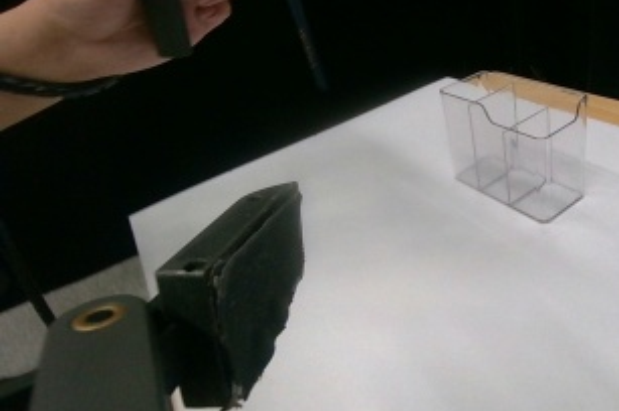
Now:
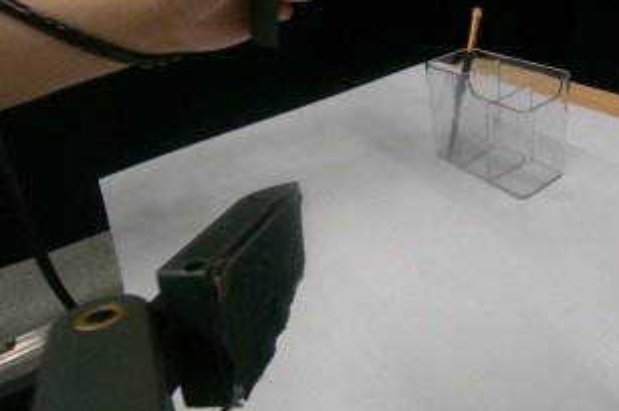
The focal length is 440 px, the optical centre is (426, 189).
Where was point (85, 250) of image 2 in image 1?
[118, 275]
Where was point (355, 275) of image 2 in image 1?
[379, 309]
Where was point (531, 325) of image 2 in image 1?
[558, 358]
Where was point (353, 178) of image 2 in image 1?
[373, 206]
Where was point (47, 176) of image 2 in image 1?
[79, 206]
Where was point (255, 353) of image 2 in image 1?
on the gripper
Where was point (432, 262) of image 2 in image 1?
[455, 294]
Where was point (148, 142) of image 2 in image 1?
[172, 168]
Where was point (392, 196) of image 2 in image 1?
[412, 224]
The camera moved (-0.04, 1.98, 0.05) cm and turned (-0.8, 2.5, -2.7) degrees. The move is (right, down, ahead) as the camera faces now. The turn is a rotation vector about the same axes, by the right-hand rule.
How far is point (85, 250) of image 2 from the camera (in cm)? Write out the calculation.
Match in image 1: (118, 275)
Lens distortion: small
Without the rotation = (118, 275) rotated by (0.8, -2.5, 2.7) degrees = (86, 256)
Disparity in y = 256 - 250 = 6 px, too small to triangulate
Depth by eye ≈ 129.5 cm
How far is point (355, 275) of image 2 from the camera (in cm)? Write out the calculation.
Match in image 1: (379, 309)
Lens distortion: small
Without the rotation = (379, 309) rotated by (0.8, -2.5, 2.7) degrees = (354, 300)
Disparity in y = 300 - 275 = 25 px
Pixels from centre = 300 - 189 = 111 px
Depth = (focal length · move down - pixels from centre · move ahead) / disparity = (440 · 1.98 - 111 · 0.05) / 25 = (871.2 - 5.55) / 25 = 865.65 / 25 = 34.6 cm
